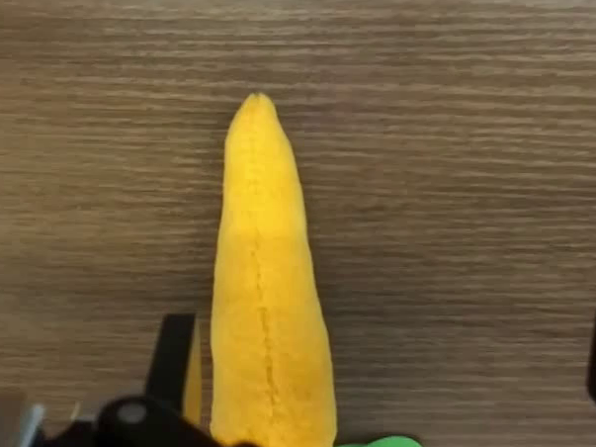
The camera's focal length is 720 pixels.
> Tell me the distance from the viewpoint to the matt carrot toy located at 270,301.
19.3 cm.
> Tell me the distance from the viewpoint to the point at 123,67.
22.6 cm.
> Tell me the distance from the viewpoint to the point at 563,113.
22.6 cm.
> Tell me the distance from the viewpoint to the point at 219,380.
19.7 cm.
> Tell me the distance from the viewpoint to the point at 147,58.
22.5 cm.
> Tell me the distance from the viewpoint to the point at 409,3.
22.0 cm.
